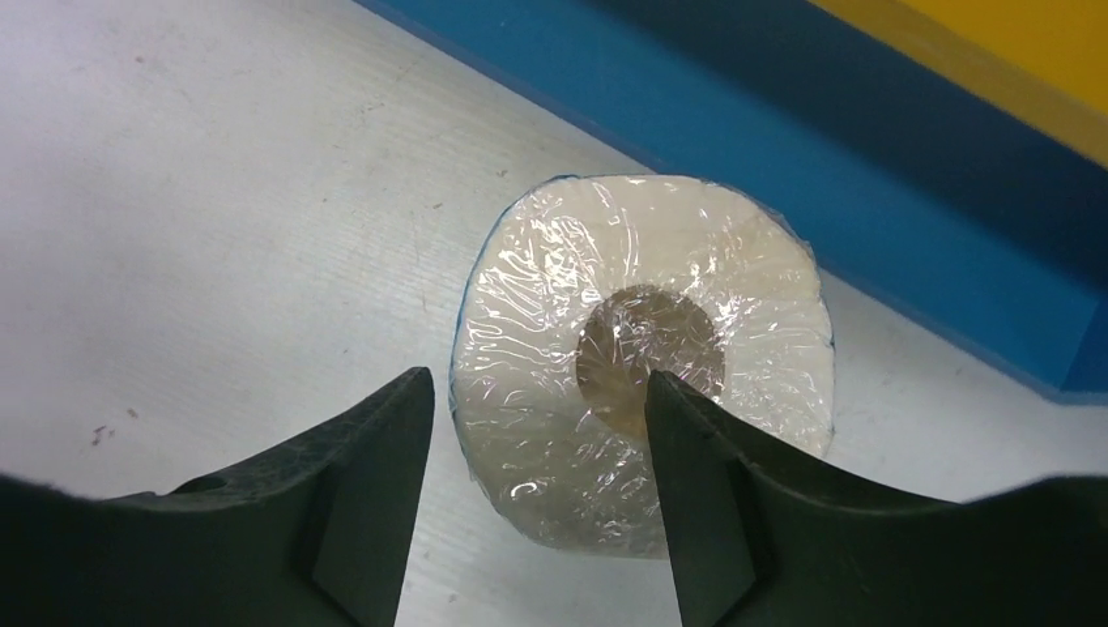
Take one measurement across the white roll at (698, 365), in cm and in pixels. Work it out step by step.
Physical size ≈ 9.9 cm
Edge pixels: (451, 365), (832, 365)
Size in the image = 832 - 451 = 381 px
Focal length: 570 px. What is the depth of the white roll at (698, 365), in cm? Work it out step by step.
Depth = focal length × physical size / size in the image = 570 × 9.9 / 381 = 14.8 cm
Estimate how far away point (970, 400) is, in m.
0.262
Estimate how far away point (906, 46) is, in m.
0.139
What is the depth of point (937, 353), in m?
0.265
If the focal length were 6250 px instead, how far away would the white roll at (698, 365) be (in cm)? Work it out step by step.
Depth = focal length × physical size / size in the image = 6250 × 9.9 / 381 = 162.4 cm
